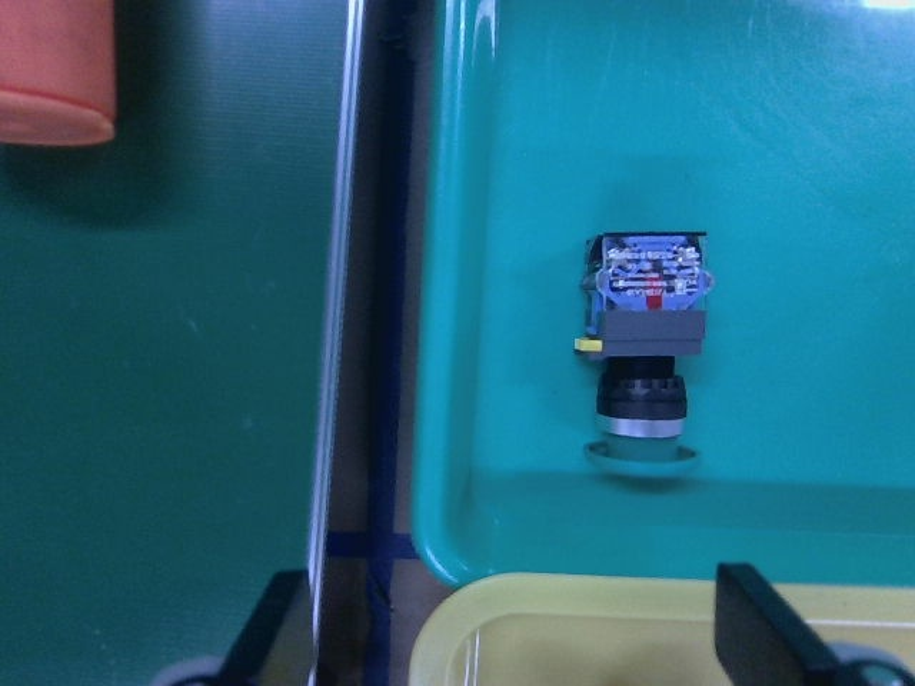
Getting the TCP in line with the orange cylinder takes 10.4 cm left and 12.6 cm up.
